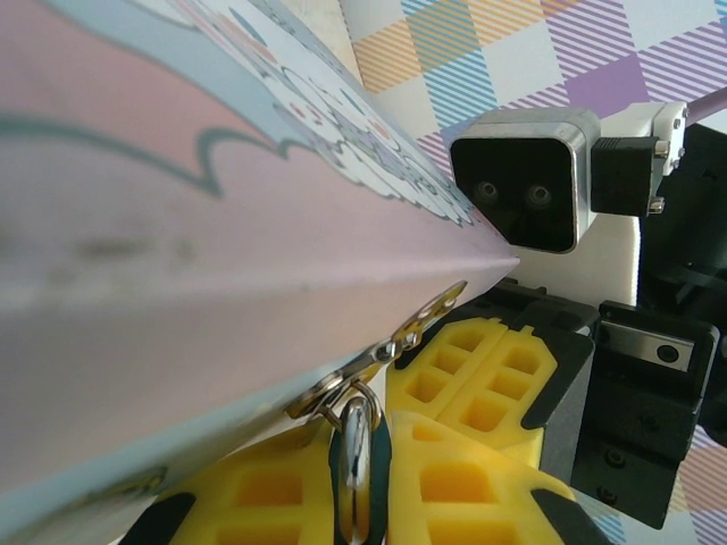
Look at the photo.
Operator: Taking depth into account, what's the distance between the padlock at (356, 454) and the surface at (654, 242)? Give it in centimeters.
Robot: 18.5 cm.
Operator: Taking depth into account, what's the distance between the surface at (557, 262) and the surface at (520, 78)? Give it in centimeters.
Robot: 55.2 cm.
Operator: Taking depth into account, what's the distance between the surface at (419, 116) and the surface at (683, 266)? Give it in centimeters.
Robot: 54.3 cm.
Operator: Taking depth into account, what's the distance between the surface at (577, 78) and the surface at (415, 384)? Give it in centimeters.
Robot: 61.4 cm.
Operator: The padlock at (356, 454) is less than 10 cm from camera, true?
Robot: Yes.
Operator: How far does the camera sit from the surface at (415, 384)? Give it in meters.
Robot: 0.136 m.
